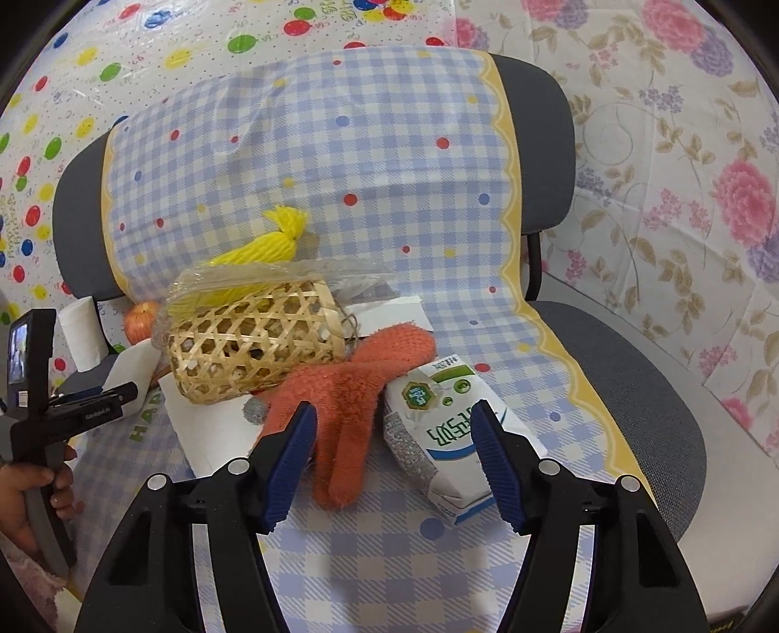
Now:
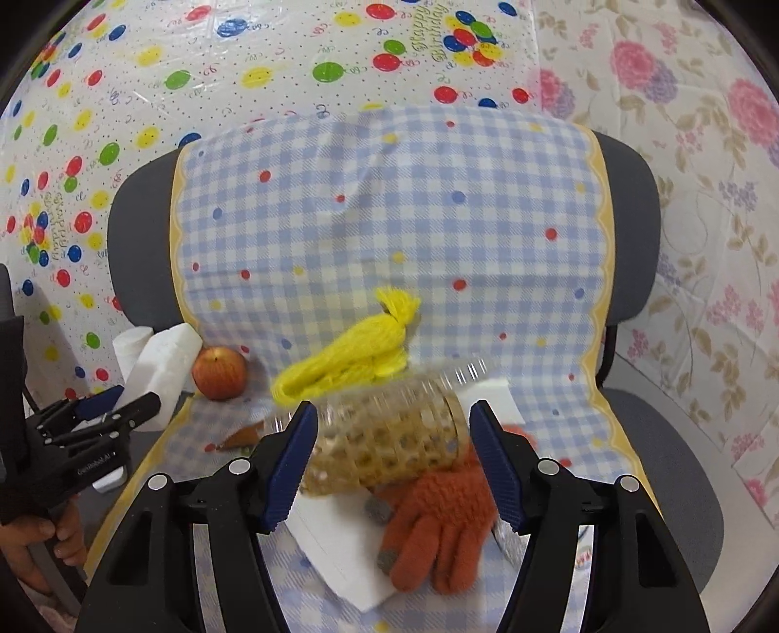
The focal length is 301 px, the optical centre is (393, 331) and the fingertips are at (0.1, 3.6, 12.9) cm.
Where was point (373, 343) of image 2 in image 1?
[259, 257]
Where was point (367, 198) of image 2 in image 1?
[259, 135]
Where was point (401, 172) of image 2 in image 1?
[289, 108]
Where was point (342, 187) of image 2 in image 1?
[236, 130]
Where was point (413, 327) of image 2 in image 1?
[311, 248]
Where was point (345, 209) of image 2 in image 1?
[239, 147]
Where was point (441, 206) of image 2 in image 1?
[326, 131]
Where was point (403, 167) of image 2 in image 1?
[290, 104]
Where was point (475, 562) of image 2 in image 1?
[361, 468]
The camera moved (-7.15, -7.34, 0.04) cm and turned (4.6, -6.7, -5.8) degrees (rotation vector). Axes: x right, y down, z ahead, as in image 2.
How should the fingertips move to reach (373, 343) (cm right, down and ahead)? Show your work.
Match in image 1: (259, 257)
Lens distortion: too large to triangulate
Depth by eye ≈ 28.4 cm
Right of the camera = (x − centre x) × depth / focal length = (373 − 393) × 28.4 / 301 = -1.9 cm
Down from the camera = (y − centre y) × depth / focal length = (343 − 331) × 28.4 / 301 = 1.1 cm
Offset = (right, down, depth) − fingertips = (-1.9, 1.1, 28.4) − (0.1, 3.6, 12.9) = (-2.0, -2.5, 15.5) cm
If I closed now, would that point be between the fingertips? no
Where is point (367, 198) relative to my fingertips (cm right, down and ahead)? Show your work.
Match in image 1: (259, 135)
Lens distortion: too large to triangulate
Depth by eye ≈ 29.5 cm
Right of the camera ≈ -2.7 cm
Down from the camera ≈ -14.1 cm
Offset = (right, down, depth) − fingertips = (-2.7, -14.1, 29.5) − (0.1, 3.6, 12.9) = (-2.8, -17.7, 16.6) cm
If I closed now, would that point be between the fingertips? no
